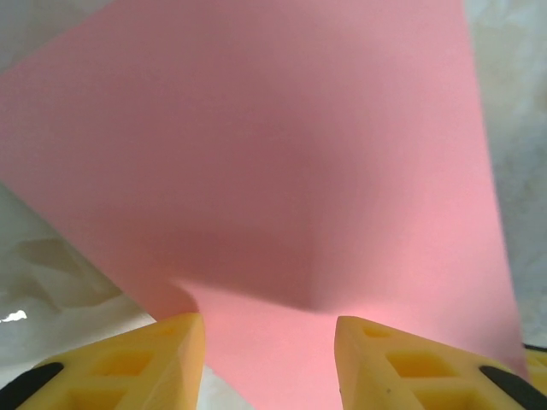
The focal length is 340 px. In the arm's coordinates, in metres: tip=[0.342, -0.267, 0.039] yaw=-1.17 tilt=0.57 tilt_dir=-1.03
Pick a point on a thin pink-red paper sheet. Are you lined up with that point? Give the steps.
Thin pink-red paper sheet: pixel (268, 166)
Where the gripper would land: (241, 297)
Error right in the picture ≈ 0.011 m
Error up in the picture ≈ 0.041 m
Picture right, in the arm's axes = (cos(yaw), sin(yaw)) = (cos(-1.17), sin(-1.17)) = (0.390, -0.921)
Picture up, in the arm's axes = (-sin(yaw), cos(yaw)) = (0.921, 0.390)
Move = error right × picture right + error up × picture up = 0.011 × (0.390, -0.921) + 0.041 × (0.921, 0.390) = (0.042, 0.006) m
Target = tip + move = (0.342, -0.267) + (0.042, 0.006) = (0.384, -0.261) m
Length of the move = √(0.042² + 0.006²) = 0.042 m
Lined up (within 0.02 m)? 0.042 ≥ 0.02, so no
